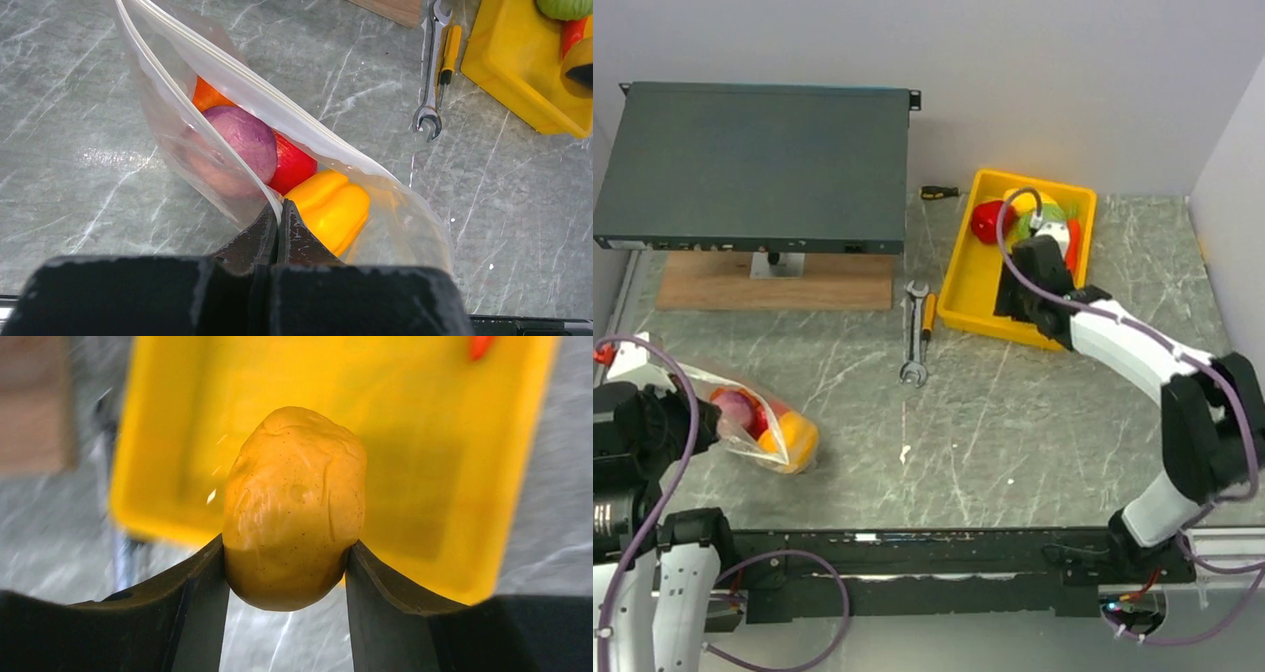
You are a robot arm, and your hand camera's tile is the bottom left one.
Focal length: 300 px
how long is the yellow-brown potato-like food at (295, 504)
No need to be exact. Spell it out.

Eighty-five millimetres

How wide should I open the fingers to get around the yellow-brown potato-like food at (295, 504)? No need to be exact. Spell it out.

Fifty-six millimetres

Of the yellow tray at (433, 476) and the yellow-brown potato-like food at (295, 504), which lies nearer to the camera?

The yellow-brown potato-like food

